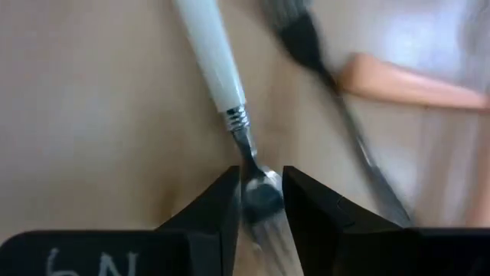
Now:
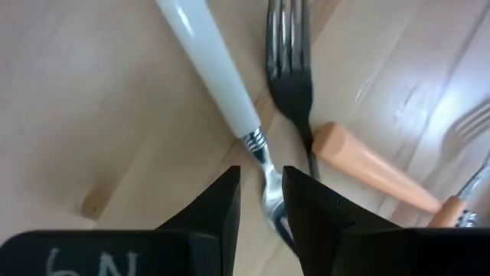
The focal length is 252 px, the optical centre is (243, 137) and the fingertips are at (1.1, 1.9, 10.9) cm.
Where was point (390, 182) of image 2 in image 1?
[429, 93]
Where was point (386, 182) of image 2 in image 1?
[424, 95]
